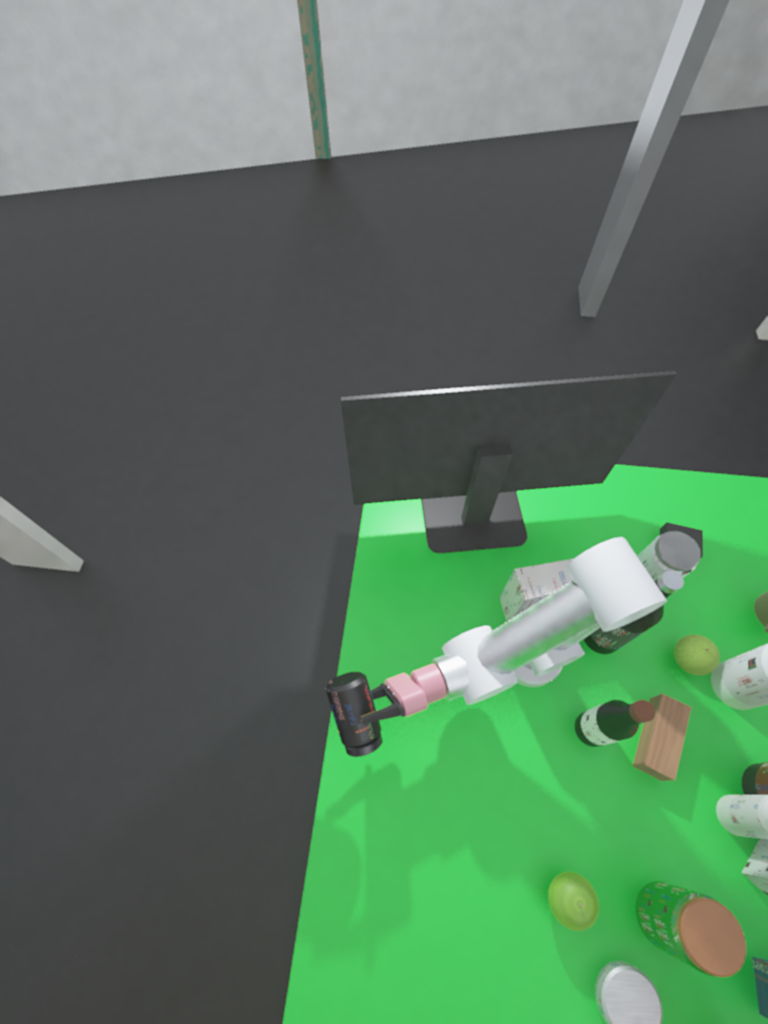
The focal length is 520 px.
- camera range to the can at pixel x=627, y=995: 75.4 cm
- the bottle at pixel x=612, y=721 depth from viewpoint: 81.4 cm
- depth to the spot at pixel x=404, y=621: 105.8 cm
- viewer distance to the monitor at pixel x=482, y=446: 92.1 cm
